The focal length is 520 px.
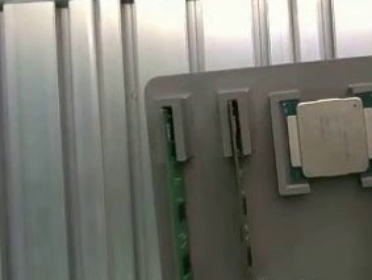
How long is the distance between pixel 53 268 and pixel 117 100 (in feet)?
0.35

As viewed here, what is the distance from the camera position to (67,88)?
1.067 feet

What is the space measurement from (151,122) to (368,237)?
0.14 m

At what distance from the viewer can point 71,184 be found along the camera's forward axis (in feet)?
1.07

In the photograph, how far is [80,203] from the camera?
325 mm

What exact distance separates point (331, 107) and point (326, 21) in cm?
5.8

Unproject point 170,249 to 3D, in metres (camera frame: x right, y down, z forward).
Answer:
(-0.008, 0.064, 0.314)

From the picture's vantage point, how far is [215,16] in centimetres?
31.1

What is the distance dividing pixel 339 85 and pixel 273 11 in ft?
0.20

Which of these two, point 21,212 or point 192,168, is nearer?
point 192,168

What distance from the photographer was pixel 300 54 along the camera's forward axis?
12.01 inches

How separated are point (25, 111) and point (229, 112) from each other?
12.7 cm

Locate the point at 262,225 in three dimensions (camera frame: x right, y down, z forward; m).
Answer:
(0.045, 0.050, 0.303)

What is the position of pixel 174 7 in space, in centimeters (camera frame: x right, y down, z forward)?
(-0.7, -8.1, 31.4)

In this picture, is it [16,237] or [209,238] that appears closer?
[209,238]

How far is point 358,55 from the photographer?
0.982 ft

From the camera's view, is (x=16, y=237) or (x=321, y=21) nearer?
(x=321, y=21)

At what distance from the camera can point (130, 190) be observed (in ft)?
1.05

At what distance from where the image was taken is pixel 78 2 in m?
0.32

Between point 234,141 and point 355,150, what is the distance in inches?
2.70

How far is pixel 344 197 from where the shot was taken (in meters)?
0.30
